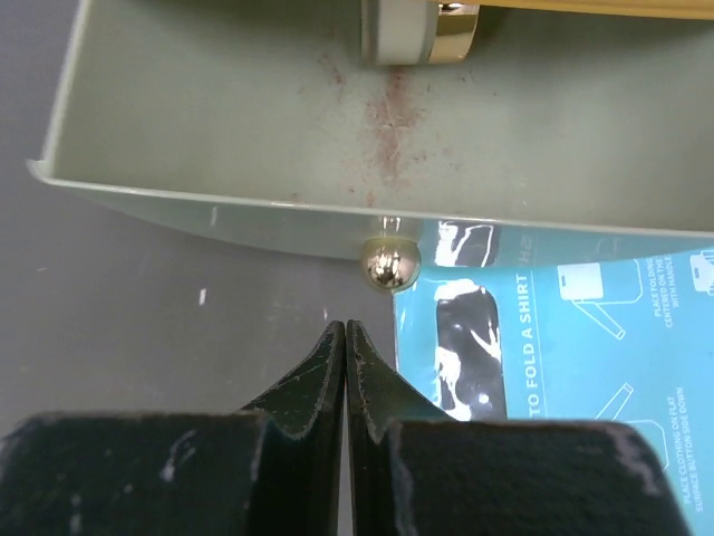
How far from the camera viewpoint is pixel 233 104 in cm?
19.6

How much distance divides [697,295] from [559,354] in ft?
0.266

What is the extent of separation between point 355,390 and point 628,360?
0.187 metres

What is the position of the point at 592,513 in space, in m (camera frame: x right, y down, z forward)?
(0.016, 0.017, 0.030)

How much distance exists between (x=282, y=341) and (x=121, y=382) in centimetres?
8.0

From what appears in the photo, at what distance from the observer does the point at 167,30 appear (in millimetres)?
167

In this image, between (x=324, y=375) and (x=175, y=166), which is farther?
(x=175, y=166)

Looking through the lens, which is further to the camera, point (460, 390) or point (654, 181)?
point (460, 390)

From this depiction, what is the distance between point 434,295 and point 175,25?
16.2cm

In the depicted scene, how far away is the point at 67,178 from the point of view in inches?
5.16

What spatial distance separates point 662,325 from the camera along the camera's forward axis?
0.220 m

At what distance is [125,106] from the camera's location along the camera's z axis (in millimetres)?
150

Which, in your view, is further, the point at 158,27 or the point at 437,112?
the point at 437,112

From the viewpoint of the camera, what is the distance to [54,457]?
0.031 meters

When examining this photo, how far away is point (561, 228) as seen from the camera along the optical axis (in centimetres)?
12.8

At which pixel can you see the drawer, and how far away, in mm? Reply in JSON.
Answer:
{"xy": [224, 135], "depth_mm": 192}

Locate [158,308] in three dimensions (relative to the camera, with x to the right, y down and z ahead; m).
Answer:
(-0.098, 0.018, 0.216)

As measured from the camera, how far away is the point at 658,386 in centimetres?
21.4
